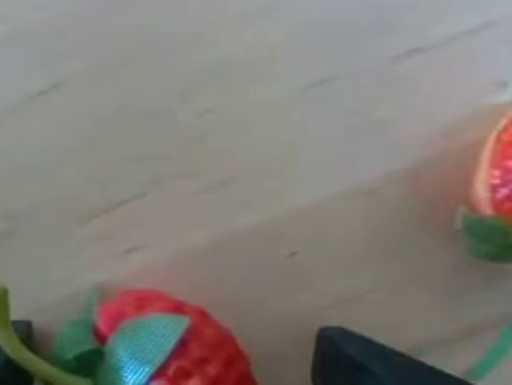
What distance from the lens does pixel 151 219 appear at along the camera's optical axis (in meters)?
0.103

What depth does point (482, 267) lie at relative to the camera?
0.376 feet

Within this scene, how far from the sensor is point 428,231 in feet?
0.367

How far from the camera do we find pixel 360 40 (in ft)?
0.348

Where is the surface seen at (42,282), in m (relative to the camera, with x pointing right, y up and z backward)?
(-0.036, -0.015, -0.100)

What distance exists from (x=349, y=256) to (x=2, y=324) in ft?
0.193

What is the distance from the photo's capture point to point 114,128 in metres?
0.100

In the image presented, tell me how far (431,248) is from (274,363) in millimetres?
33

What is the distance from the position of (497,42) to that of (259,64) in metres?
0.038

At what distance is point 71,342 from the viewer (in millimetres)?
93

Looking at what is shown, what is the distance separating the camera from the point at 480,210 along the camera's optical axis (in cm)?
10.3

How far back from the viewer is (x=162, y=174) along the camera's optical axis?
0.335 feet

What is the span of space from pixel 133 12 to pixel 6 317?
2.10 inches

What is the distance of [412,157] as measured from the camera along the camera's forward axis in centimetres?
11.0

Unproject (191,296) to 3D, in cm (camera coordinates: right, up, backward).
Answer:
(-1.1, -1.8, -10.5)

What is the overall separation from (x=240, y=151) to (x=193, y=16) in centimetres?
2.3

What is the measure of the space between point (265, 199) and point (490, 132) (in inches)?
1.50

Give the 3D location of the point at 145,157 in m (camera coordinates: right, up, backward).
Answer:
(-0.018, 0.006, -0.101)
